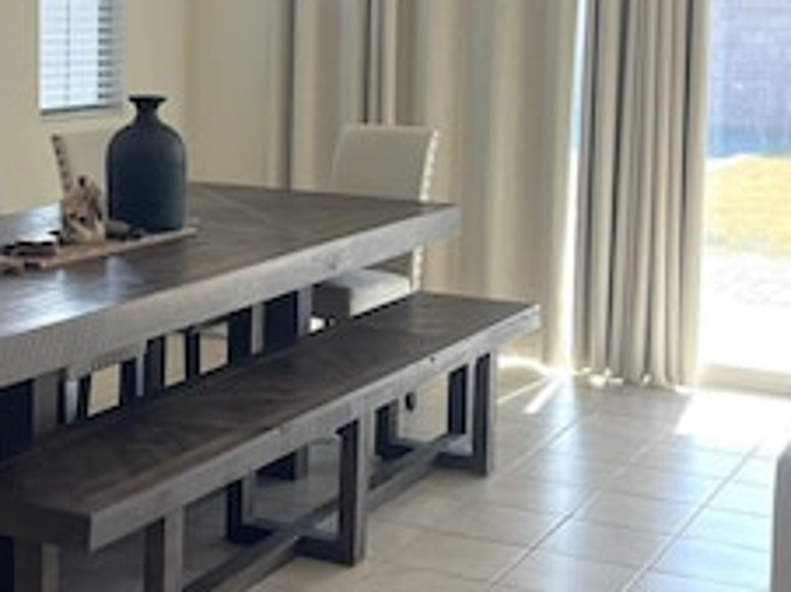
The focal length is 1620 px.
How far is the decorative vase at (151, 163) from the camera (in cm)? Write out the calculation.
Edge pixels: (146, 94), (146, 234)
True size: about 37.3 cm
Size in the image = 234 - 94 = 140 px
Depth = focal length * true size / size in the image = 1620 * 37.3 / 140 = 431.6 cm
